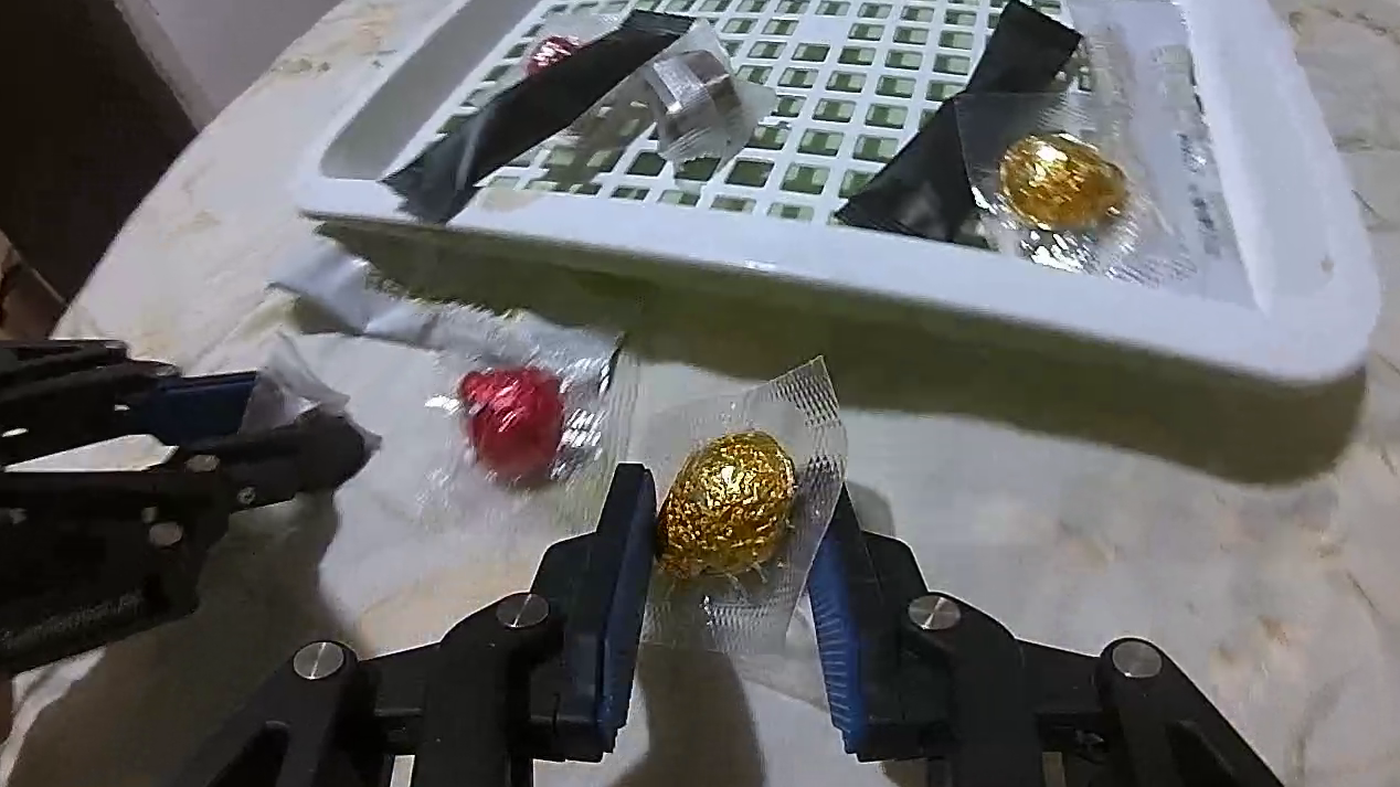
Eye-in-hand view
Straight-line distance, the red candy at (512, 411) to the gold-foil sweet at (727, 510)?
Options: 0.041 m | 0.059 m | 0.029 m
0.059 m
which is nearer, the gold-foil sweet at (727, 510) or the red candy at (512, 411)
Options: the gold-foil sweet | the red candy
the gold-foil sweet
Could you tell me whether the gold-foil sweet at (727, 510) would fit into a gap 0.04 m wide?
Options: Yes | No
Yes
